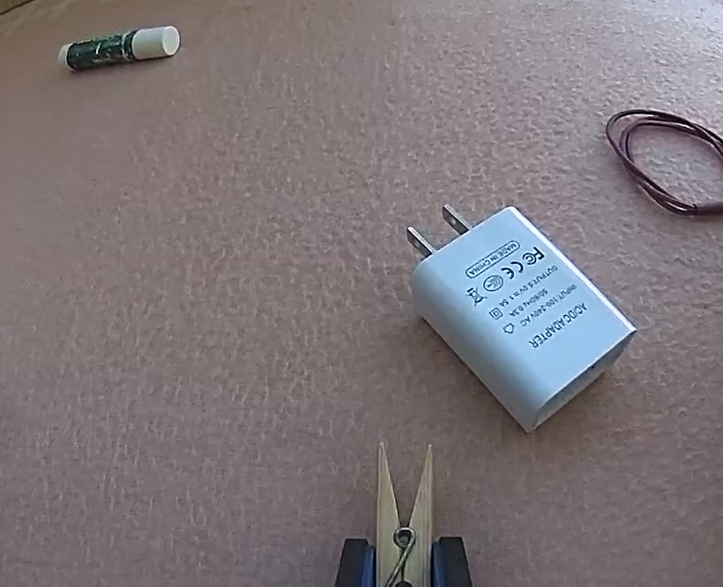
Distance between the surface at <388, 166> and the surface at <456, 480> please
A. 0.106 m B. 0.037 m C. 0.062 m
A
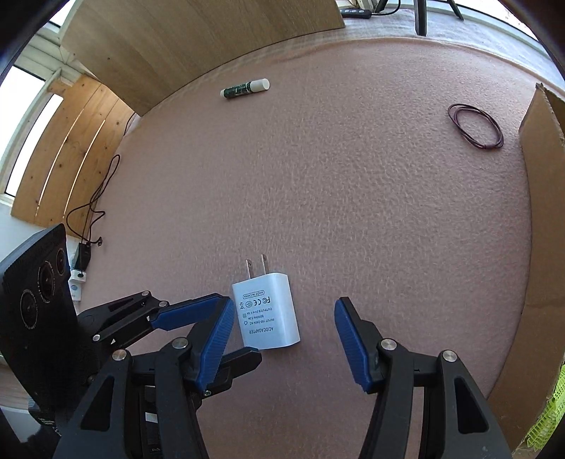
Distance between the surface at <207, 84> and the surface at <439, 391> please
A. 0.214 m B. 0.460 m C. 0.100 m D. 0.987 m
B
